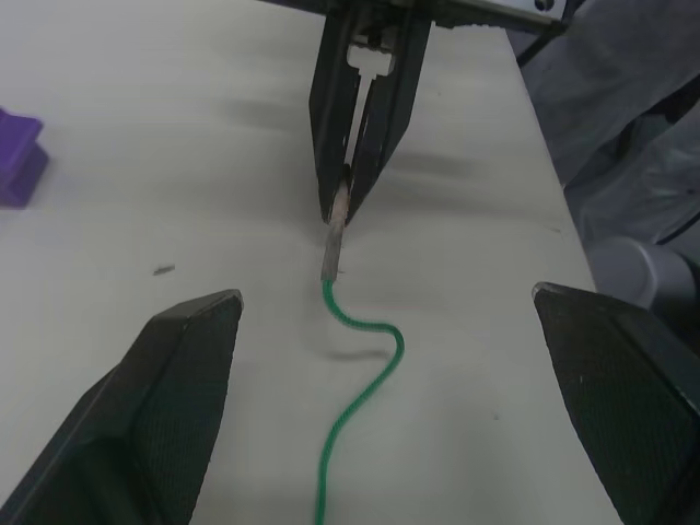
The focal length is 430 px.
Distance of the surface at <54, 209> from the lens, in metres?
Approximately 0.166 metres

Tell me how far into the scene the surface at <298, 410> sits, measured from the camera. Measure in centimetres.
Approximately 13.0 centimetres

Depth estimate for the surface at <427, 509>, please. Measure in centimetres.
Approximately 11.7 centimetres

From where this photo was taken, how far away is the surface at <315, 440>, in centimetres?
Approximately 12.5 centimetres

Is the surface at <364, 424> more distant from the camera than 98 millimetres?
Yes

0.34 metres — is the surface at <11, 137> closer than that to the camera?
Yes

